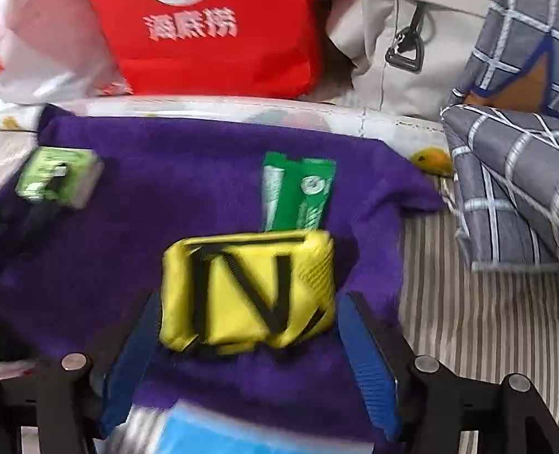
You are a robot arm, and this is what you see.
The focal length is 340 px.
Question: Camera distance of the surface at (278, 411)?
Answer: ~147 millimeters.

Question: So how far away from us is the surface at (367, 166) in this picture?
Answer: ~234 millimeters.

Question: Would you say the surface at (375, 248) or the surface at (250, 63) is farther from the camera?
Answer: The surface at (250, 63).

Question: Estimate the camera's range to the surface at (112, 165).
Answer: ~287 millimeters.

